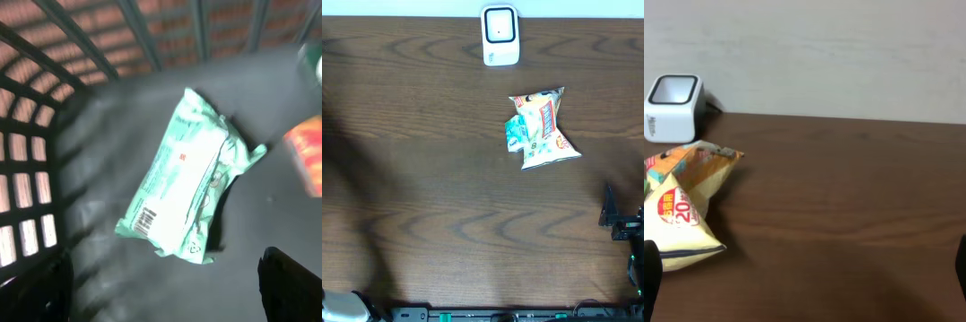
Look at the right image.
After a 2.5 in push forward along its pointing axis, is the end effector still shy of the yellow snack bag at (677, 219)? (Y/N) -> Y.
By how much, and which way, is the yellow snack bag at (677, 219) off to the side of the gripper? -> Left: 4.0 in.
